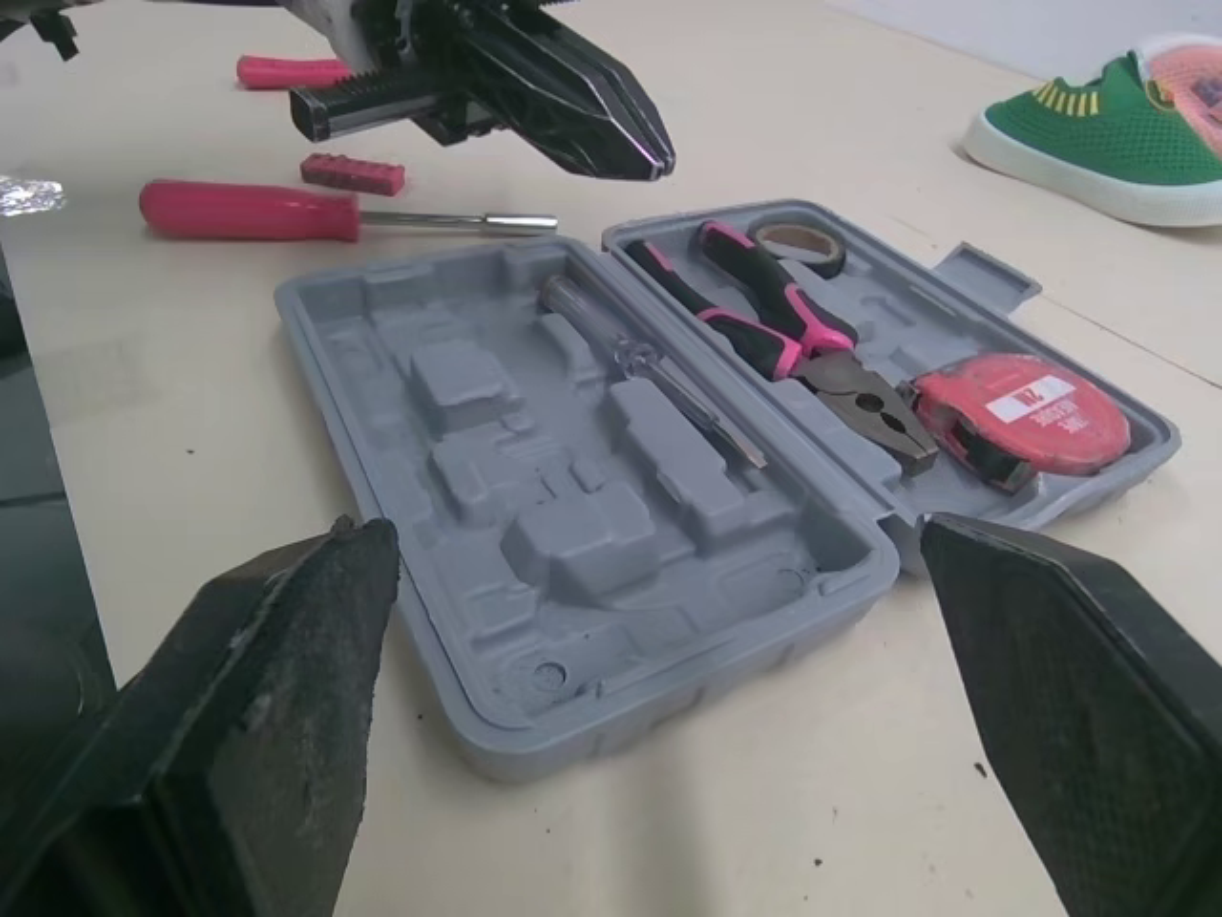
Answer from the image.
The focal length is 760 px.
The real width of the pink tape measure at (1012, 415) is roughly 2.4 inches.
